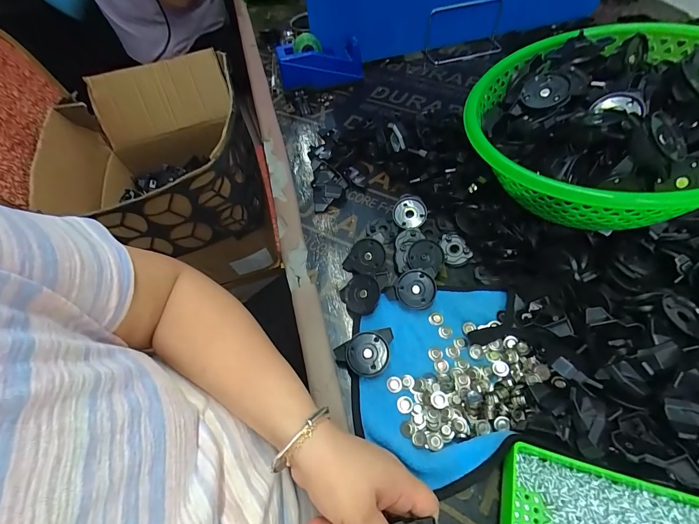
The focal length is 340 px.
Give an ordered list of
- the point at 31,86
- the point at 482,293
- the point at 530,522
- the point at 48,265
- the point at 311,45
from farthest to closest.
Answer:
the point at 31,86
the point at 311,45
the point at 482,293
the point at 530,522
the point at 48,265

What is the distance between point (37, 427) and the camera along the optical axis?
17.4cm

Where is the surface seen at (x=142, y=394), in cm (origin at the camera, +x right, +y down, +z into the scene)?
(-14.2, 9.1, 23.4)

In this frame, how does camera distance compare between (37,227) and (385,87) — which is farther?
(385,87)

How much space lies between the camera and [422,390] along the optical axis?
1.091 ft

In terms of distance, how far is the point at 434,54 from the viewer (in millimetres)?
643

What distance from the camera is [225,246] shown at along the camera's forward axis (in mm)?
636

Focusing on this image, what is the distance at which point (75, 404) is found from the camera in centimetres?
19.3

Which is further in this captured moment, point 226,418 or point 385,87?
point 385,87

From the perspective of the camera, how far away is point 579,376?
29.1 cm

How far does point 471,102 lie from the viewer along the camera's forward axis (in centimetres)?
35.1

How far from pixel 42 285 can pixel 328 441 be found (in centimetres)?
21.2

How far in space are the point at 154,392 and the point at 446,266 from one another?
12.50 inches

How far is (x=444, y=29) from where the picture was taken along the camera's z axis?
2.062ft

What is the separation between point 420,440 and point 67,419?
262mm

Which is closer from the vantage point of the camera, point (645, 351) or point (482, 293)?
point (645, 351)

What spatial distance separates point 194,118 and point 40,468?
77.9 centimetres

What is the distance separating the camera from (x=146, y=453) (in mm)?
215

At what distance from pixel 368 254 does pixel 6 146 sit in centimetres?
62.1

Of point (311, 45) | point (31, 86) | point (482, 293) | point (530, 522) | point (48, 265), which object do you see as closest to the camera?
point (48, 265)

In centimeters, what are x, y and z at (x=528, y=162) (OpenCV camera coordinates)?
(17.5, -9.8, 33.4)

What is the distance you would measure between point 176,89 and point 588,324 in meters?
0.873

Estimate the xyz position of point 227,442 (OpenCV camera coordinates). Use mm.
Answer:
(-101, 150, 285)
